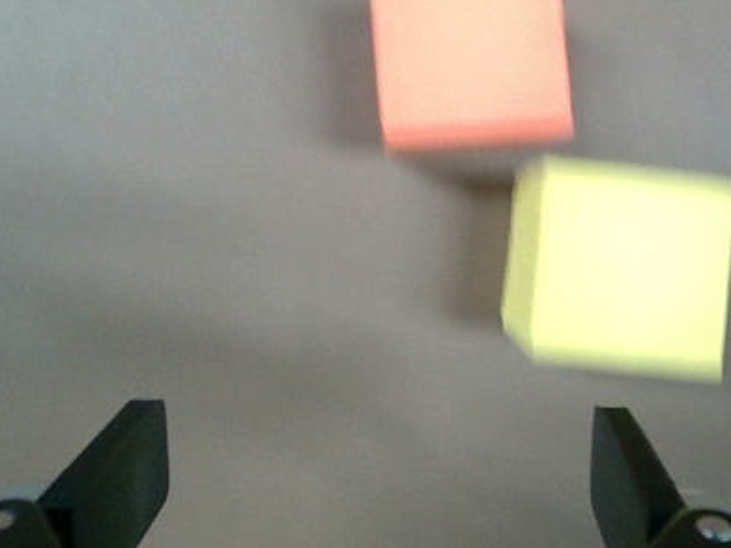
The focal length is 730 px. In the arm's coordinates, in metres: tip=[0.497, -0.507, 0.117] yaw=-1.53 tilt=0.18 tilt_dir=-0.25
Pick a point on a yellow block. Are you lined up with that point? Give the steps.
Yellow block: at (617, 249)
Where the gripper would land: (386, 352)
Gap right in the image ≈ 0.075 m
Gap up in the image ≈ 0.041 m
Image right, in the arm's axes = (cos(yaw), sin(yaw)) = (cos(-1.53), sin(-1.53)) = (0.041, -0.999)
Image up, in the arm's axes = (-sin(yaw), cos(yaw)) = (0.999, 0.041)
Move = gap right · image right + gap up · image up = 0.075 · (0.041, -0.999) + 0.041 · (0.999, 0.041) = (0.044, -0.073) m
New position = tip + move = (0.497, -0.507) + (0.044, -0.073) = (0.541, -0.580) m
Distance to move = √(0.044² + (-0.073)²) = 0.085 m
Lined up (within 0.02 m)? 0.085 ≥ 0.02, so no
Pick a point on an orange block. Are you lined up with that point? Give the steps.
Orange block: at (468, 25)
Where the gripper would land: (386, 352)
Gap right in the image ≈ 0.029 m
Gap up in the image ≈ 0.113 m
Image right, in the arm's axes = (cos(yaw), sin(yaw)) = (cos(-1.53), sin(-1.53)) = (0.041, -0.999)
Image up, in the arm's axes = (-sin(yaw), cos(yaw)) = (0.999, 0.041)
Move = gap right · image right + gap up · image up = 0.029 · (0.041, -0.999) + 0.113 · (0.999, 0.041) = (0.114, -0.024) m
New position = tip + move = (0.497, -0.507) + (0.114, -0.024) = (0.611, -0.531) m
Distance to move = √(0.114² + (-0.024)²) = 0.116 m
Lined up (within 0.02 m)? 0.116 ≥ 0.02, so no
